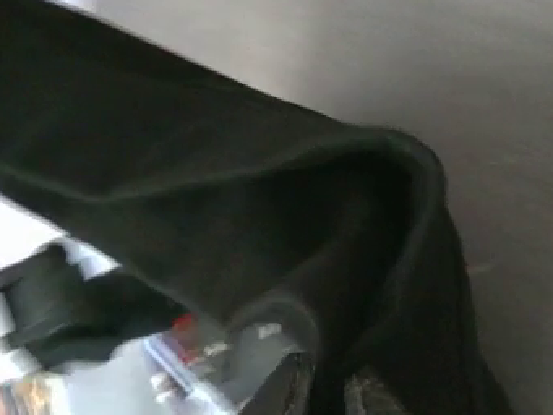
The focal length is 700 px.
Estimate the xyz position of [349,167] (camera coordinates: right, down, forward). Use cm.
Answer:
(2.0, -1.0, 18.9)

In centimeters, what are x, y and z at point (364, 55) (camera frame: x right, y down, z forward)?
(5.0, -8.4, 40.1)

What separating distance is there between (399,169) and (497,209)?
177 mm

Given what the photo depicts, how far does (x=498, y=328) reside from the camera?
13.61 inches

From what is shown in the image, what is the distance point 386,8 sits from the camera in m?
0.383

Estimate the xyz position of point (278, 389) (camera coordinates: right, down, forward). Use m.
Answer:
(0.000, 0.031, 0.117)

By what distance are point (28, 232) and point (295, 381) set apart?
2.660 feet

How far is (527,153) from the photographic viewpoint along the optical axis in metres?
0.321

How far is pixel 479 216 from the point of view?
1.140 feet

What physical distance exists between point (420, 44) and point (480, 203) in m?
0.088

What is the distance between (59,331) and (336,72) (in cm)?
28.9

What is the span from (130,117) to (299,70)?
0.235m

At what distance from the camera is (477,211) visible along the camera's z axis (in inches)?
13.71

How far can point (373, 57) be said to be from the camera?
39.5 cm

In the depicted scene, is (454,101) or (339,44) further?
(339,44)

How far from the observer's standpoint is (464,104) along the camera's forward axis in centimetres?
34.7

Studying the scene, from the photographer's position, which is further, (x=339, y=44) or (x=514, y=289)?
(x=339, y=44)

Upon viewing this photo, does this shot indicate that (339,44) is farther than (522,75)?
Yes

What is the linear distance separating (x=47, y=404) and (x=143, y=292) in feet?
1.658

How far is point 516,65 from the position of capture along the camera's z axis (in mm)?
321

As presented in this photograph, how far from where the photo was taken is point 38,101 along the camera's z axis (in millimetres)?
237
